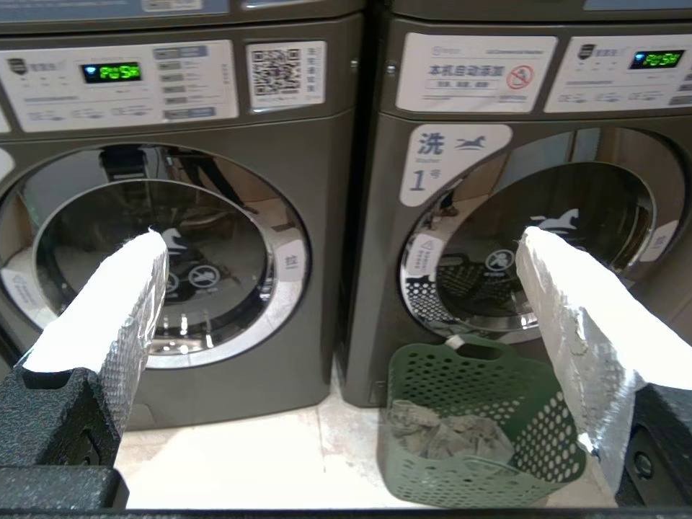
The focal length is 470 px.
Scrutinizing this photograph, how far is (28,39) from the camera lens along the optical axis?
0.510 m

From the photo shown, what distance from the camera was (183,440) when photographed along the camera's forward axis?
3.900 ft

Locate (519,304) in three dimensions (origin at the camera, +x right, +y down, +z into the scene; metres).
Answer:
(0.360, 0.094, 1.018)

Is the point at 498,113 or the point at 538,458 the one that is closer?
the point at 498,113

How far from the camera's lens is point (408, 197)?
78.6cm

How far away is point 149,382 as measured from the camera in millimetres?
1031

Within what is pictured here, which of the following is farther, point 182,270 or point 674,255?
point 674,255

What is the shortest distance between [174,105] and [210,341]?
53.3 centimetres

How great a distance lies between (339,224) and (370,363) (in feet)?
1.415

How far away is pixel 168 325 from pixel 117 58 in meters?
0.534

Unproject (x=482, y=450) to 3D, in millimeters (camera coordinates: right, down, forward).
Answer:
(328, 465, 1168)

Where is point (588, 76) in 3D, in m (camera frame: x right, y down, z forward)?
(0.329, -0.250, 0.669)

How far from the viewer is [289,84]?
631 mm

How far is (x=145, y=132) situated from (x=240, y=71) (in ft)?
0.511

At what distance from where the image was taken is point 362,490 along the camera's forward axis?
1.146 m

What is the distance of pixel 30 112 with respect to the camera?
56.8 cm

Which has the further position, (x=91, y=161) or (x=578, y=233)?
(x=578, y=233)

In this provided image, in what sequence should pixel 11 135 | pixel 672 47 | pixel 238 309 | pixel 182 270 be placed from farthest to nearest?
pixel 238 309
pixel 182 270
pixel 672 47
pixel 11 135

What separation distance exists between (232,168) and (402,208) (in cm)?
28.8

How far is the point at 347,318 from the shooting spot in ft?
3.669

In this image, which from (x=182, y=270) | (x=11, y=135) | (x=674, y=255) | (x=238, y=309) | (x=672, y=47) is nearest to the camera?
(x=11, y=135)

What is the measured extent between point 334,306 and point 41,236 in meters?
0.569

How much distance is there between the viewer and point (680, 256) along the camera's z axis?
1.068 metres
